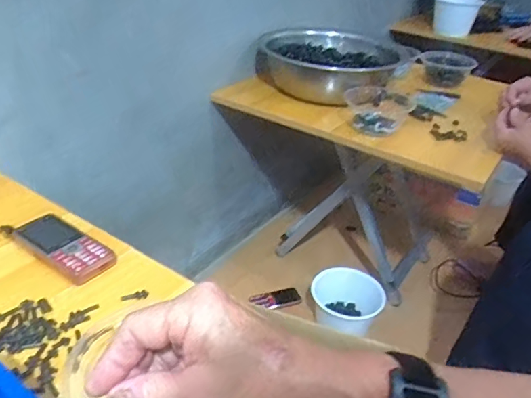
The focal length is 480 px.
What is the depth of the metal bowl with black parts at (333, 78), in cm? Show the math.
Edges: (257, 46), (407, 63)
Real span across the view: about 35.4 cm
Apparent span = sqrt((407 - 257)^2 + (63 - 46)^2) = 151 px
Depth = focal length * real span / apparent span = 480 * 35.4 / 151 = 112.5 cm
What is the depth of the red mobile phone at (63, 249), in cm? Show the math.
Edges: (9, 233), (116, 260)
Real span across the view: about 13.0 cm
Apparent span = sqrt((116 - 9)^2 + (260 - 233)^2) = 110 px
Depth = focal length * real span / apparent span = 480 * 13.0 / 110 = 56.7 cm
